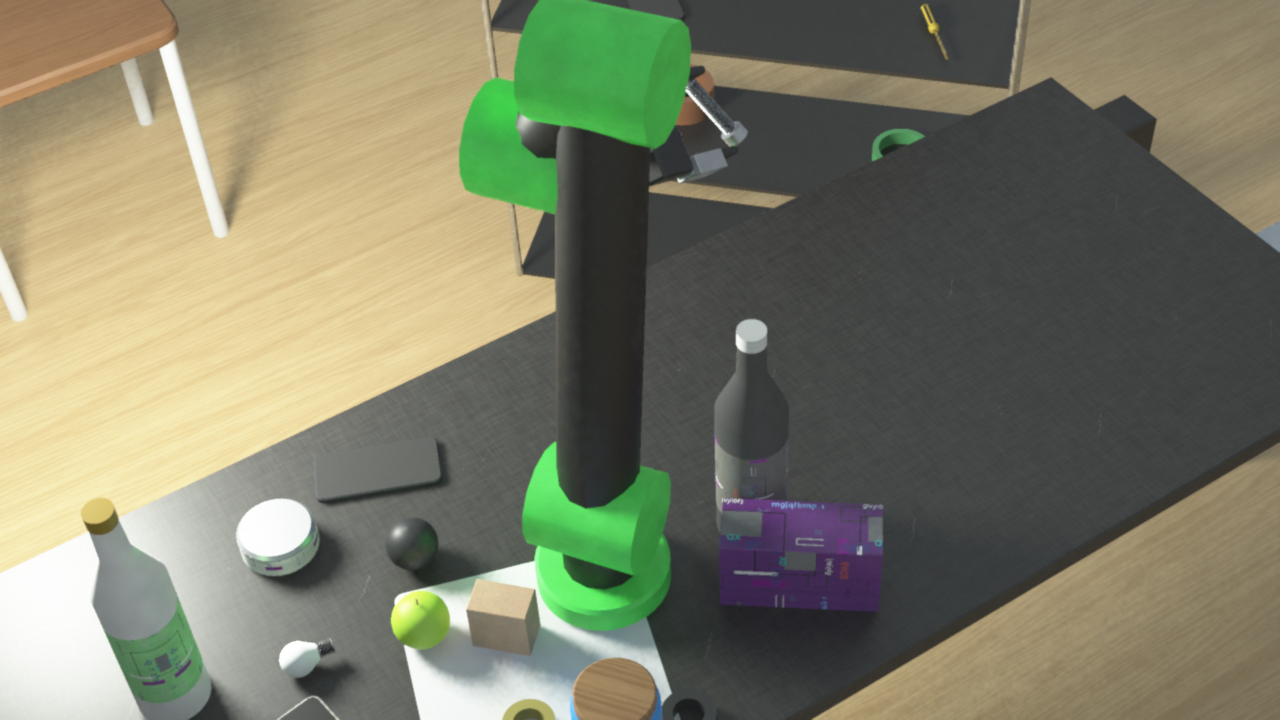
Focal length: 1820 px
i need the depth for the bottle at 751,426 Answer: 1.82 m
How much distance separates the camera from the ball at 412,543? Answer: 1.93 m
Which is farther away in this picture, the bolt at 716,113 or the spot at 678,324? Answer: The spot at 678,324
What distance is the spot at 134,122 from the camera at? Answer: 3.54 m
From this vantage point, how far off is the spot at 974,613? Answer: 1.90 m
